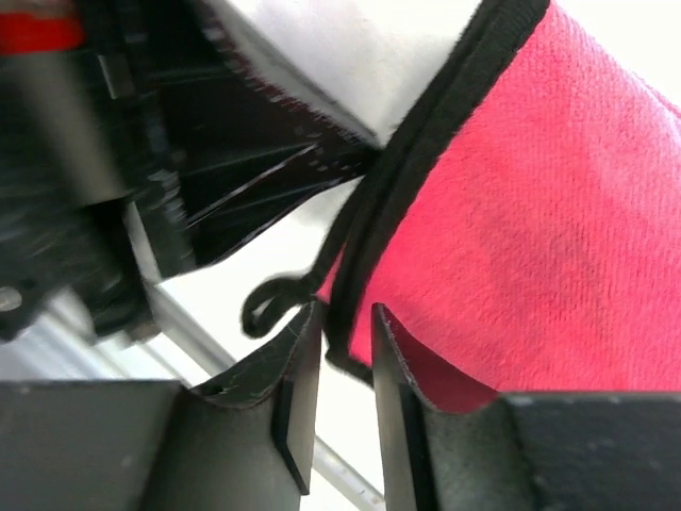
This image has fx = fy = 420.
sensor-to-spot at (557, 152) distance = 132 millimetres
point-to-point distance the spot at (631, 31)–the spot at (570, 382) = 126 millimetres
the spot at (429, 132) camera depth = 140 millimetres
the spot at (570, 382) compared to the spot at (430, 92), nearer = the spot at (430, 92)
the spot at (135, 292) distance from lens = 100 millimetres
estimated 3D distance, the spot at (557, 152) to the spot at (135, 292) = 129 millimetres
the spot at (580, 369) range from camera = 163 millimetres
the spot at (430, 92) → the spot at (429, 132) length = 15 millimetres
